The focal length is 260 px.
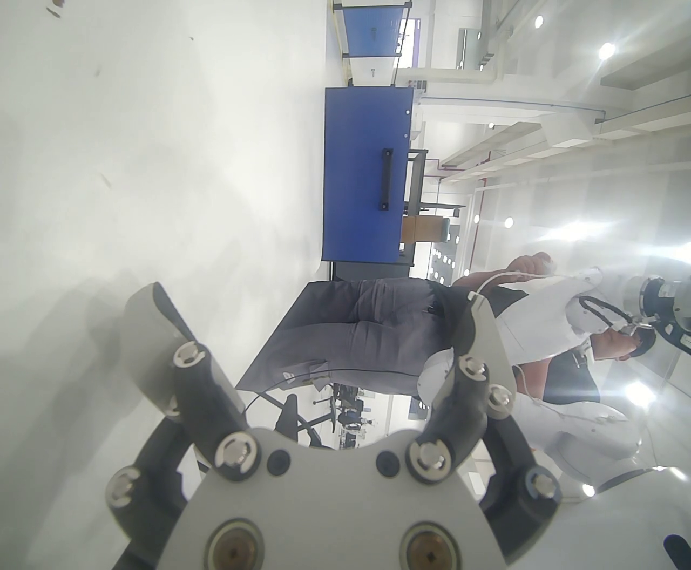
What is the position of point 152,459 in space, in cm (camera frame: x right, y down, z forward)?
(-5.4, 5.1, 7.2)

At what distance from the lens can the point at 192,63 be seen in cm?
13.1

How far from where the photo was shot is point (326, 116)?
53.3 centimetres

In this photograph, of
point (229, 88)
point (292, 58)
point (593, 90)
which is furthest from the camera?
point (593, 90)

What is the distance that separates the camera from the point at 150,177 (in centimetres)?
11.3

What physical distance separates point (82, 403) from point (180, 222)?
0.091 m

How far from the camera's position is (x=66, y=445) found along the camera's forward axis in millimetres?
81

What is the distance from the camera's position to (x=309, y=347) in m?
0.802

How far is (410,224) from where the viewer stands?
0.784 metres

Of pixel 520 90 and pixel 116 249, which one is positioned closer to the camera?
pixel 116 249

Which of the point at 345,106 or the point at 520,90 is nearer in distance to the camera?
the point at 345,106

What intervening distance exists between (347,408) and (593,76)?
721.7 cm

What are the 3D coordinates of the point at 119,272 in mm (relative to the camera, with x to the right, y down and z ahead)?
(-88, -5, 102)

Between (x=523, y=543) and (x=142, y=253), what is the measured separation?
0.159 metres

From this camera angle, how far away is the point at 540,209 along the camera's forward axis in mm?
5213

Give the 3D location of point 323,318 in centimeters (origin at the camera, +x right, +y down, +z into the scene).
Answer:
(-4.4, 12.0, 93.7)

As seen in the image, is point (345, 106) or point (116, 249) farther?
point (345, 106)

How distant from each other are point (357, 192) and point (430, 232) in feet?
1.022

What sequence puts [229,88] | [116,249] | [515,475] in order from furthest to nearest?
[229,88] > [116,249] > [515,475]

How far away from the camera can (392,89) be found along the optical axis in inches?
21.50

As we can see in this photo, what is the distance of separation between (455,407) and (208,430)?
66 millimetres

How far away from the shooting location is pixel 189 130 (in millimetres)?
136

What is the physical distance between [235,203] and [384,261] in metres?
0.510
